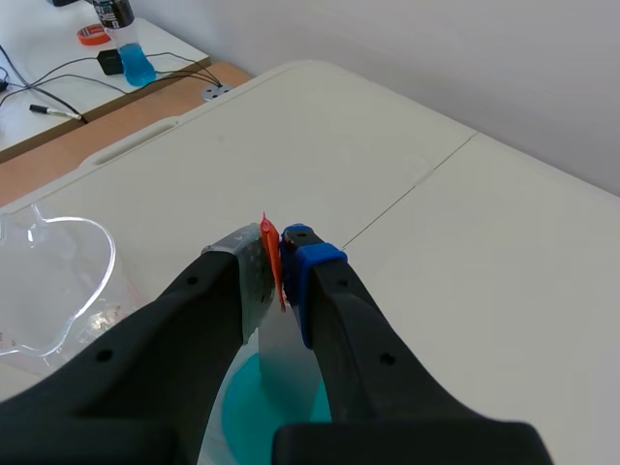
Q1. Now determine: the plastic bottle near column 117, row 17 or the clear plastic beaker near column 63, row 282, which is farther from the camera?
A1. That's the plastic bottle.

